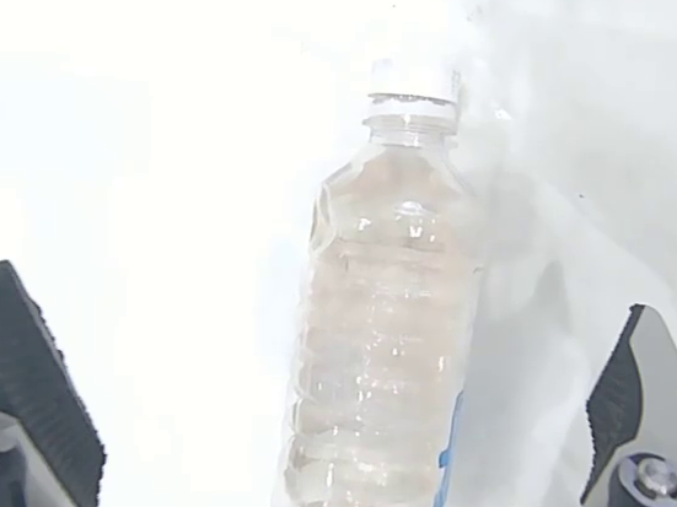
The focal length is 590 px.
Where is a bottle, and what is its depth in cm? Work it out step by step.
Pixel: (396, 225)
Edges: (303, 309), (469, 332)
Span in pixels = √((469 - 303)² + (332 - 309)²) = 168 px
Physical span ≈ 5.6 cm
Depth = focal length · physical span / span in pixels = 590 · 5.6 / 168 = 19.7 cm
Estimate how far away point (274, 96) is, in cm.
23.1
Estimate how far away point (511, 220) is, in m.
0.23
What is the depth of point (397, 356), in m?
0.19
